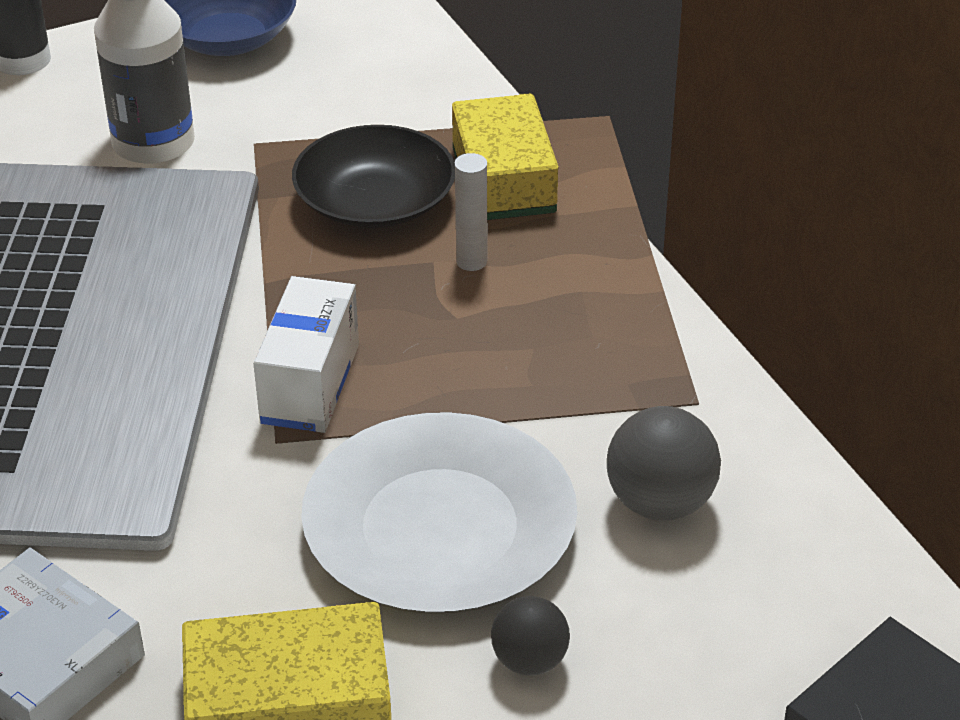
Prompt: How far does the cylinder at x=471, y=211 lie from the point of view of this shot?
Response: 129 centimeters

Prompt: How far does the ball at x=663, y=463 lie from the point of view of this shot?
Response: 111 centimeters

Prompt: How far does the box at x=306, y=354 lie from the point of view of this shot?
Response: 118 centimeters

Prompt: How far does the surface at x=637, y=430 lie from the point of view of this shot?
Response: 112 centimeters

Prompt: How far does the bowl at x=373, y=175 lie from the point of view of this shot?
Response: 140 centimeters

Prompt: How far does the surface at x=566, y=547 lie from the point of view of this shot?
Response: 111 centimeters

